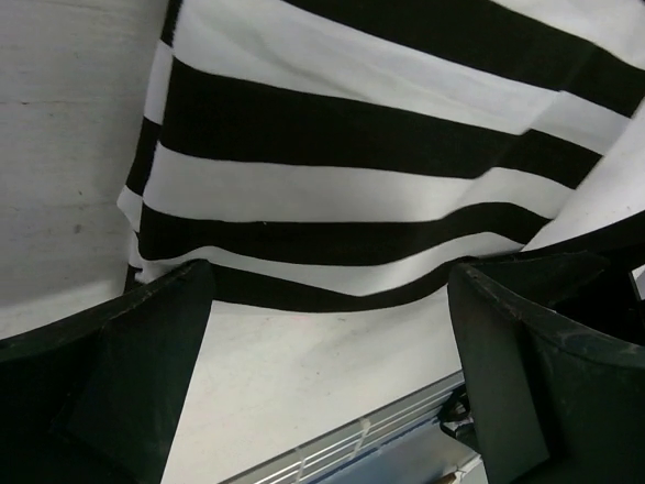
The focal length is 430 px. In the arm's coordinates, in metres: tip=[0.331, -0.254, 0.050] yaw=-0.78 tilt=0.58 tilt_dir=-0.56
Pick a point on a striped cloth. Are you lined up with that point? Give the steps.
Striped cloth: at (367, 123)
Spot straight below the gripper: (311, 252)
Offset right in the picture ≈ 0.021 m
Offset up in the picture ≈ 0.047 m
Picture right, in the arm's axes = (cos(yaw), sin(yaw)) = (cos(-0.78), sin(-0.78)) = (0.711, -0.703)
Picture up, in the arm's axes = (-sin(yaw), cos(yaw)) = (0.703, 0.711)
Move = offset right × picture right + offset up × picture up = 0.021 × (0.711, -0.703) + 0.047 × (0.703, 0.711) = (0.048, 0.019) m
Goal = tip + move = (0.331, -0.254) + (0.048, 0.019) = (0.379, -0.235) m
Distance to move = √(0.048² + 0.019²) = 0.052 m
Lined up (within 0.02 m)? 0.052 ≥ 0.02, so no
